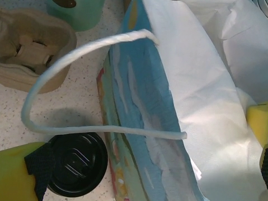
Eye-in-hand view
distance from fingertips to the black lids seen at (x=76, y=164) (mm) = 262
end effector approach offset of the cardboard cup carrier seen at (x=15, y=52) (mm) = 226
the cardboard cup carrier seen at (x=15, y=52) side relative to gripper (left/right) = left
